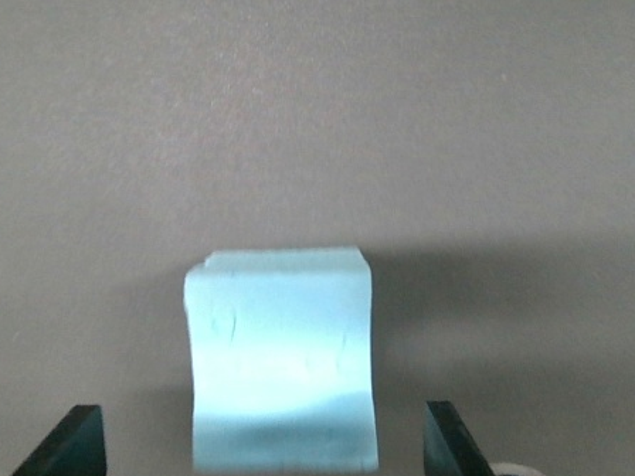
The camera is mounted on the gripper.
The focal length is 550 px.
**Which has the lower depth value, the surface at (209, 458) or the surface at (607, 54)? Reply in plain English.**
Of the two, the surface at (209, 458) and the surface at (607, 54), the one nearest the camera is the surface at (209, 458).

